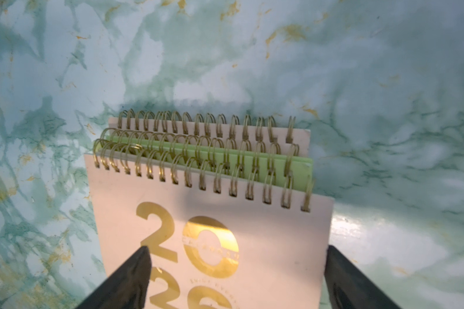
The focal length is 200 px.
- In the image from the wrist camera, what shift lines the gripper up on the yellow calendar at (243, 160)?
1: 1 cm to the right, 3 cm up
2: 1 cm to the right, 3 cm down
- 1
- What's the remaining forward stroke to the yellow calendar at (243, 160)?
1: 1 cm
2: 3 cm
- 2
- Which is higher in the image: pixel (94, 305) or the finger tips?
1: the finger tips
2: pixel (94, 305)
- 1
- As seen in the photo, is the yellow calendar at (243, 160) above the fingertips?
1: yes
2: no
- 1
